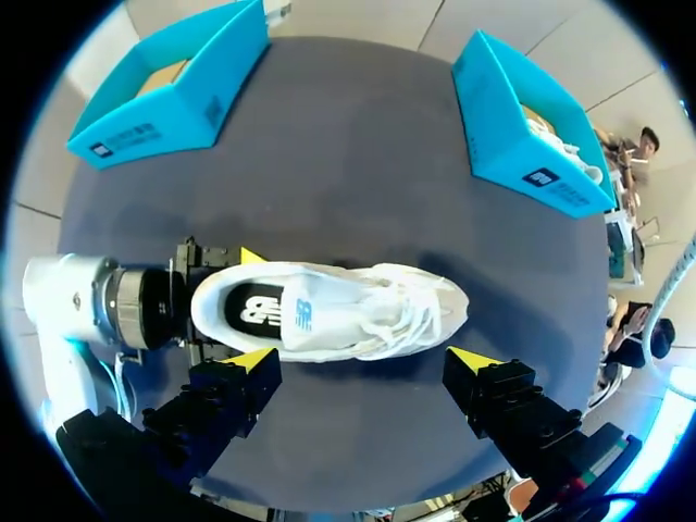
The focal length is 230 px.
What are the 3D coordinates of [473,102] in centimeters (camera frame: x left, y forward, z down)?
(-19.4, 28.9, -28.8)

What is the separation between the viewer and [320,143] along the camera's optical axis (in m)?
0.28

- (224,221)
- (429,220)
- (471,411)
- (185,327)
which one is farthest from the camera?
(429,220)

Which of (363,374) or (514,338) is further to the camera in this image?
(514,338)

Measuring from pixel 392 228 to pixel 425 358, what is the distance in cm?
18.1

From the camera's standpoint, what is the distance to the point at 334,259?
277 mm

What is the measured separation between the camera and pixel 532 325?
0.33 m

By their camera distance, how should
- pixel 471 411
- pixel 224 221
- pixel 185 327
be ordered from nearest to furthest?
pixel 471 411, pixel 185 327, pixel 224 221

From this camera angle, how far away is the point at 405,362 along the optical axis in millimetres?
284

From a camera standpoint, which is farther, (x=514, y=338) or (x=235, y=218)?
(x=514, y=338)

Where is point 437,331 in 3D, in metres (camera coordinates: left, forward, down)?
(-0.072, 0.205, 0.061)

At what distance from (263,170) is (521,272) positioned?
1.425ft

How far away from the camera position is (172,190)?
0.788 ft

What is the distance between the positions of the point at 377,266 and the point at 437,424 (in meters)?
0.27

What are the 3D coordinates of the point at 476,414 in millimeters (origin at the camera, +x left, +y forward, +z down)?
(-46, 70, 59)

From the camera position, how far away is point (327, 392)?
10.41 inches

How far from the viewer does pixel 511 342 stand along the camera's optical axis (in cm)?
31.8

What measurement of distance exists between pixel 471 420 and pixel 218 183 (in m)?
0.35

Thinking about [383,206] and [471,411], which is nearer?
[471,411]

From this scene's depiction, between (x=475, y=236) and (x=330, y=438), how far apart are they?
368 mm

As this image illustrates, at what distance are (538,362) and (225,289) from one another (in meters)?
0.53

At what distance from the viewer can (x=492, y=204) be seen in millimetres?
324

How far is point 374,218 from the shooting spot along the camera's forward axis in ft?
0.95
